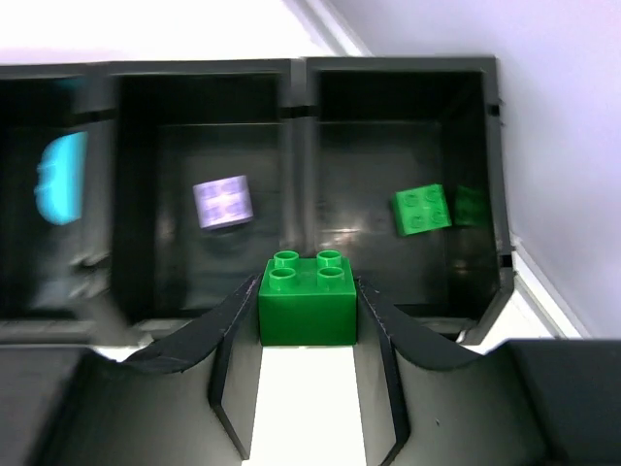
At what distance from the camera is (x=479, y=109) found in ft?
0.750

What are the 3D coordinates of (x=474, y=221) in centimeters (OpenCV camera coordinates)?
(10.6, -0.6, 24.1)

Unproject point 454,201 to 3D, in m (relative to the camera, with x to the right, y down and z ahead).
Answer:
(0.105, -0.021, 0.271)

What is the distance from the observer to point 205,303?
28.5 cm

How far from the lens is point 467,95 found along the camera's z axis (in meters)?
0.245

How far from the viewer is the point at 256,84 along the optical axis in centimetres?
23.7

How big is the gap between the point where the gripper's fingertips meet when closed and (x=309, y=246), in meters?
0.065

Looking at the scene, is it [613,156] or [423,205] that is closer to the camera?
[613,156]

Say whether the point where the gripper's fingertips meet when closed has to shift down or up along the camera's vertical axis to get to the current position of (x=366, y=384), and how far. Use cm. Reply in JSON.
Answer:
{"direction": "down", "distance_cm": 1.9}

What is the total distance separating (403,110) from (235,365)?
241 mm

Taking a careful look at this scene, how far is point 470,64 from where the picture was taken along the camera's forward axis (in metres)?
0.223

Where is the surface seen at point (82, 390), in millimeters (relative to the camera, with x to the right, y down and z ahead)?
(-22, 15, 37)

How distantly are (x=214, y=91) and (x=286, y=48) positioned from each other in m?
0.100

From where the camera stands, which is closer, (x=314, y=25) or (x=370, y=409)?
(x=370, y=409)

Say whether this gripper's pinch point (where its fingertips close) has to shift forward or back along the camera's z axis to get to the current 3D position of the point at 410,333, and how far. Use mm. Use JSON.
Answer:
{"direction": "back", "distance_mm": 61}

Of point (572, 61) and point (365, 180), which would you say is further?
point (365, 180)

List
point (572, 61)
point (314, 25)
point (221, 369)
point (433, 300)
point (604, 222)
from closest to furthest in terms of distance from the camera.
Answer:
point (221, 369) → point (572, 61) → point (604, 222) → point (433, 300) → point (314, 25)

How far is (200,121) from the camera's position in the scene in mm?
295

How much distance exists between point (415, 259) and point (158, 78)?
214mm

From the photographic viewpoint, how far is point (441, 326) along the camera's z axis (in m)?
0.244

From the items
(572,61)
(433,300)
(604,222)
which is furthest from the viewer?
(433,300)

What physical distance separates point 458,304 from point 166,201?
0.228 m

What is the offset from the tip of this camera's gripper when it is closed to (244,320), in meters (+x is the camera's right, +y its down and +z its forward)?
(-0.016, 0.002, -0.050)

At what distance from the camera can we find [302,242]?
213 millimetres

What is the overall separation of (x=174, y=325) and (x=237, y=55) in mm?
217

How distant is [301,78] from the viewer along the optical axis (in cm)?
22.3

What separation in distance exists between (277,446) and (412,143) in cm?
24.9
